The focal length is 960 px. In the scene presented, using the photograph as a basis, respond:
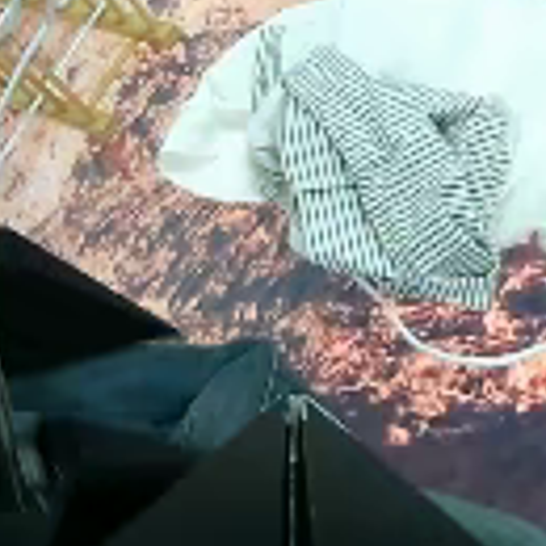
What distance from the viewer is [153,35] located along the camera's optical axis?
845mm

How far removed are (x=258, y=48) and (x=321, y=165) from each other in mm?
161

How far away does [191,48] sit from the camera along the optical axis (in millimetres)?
816

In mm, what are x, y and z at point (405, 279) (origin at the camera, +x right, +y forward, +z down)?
(87, 630, 4)

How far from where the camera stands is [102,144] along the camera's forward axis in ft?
2.637

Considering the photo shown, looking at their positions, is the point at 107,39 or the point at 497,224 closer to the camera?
the point at 497,224

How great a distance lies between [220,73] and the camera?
791 millimetres

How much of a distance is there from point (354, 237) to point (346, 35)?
0.171 meters

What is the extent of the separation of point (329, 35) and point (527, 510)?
40.0 centimetres

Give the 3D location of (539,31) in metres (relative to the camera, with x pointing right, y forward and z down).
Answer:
(0.185, 0.677, -0.167)

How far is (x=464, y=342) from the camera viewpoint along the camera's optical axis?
0.578 m

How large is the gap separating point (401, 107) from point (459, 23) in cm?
8.5

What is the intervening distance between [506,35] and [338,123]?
0.434 ft

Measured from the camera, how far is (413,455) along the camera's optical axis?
0.554 meters

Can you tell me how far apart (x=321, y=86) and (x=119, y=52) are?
230mm

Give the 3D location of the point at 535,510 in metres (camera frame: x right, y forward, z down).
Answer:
(0.141, 0.509, 0.128)

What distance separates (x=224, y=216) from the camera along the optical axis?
0.709 m

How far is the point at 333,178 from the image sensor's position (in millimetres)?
672

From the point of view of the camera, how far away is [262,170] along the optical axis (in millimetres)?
736
